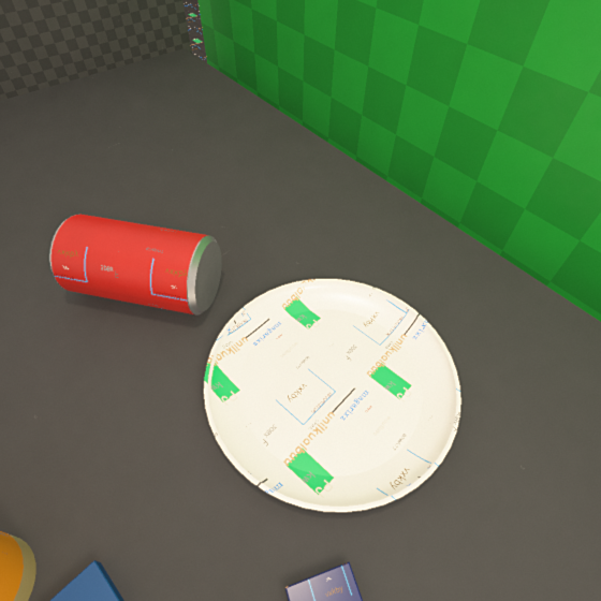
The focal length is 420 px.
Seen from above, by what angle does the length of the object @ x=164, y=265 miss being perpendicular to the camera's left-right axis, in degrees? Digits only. 79
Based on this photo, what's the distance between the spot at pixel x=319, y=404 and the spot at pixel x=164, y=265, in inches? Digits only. 6
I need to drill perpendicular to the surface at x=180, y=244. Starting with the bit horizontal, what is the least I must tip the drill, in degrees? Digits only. 89
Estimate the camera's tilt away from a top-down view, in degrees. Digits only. 38
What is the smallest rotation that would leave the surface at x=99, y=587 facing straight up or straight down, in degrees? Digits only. 0
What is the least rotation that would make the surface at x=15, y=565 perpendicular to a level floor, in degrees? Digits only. 0
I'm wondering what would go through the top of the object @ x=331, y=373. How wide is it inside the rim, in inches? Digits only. 7
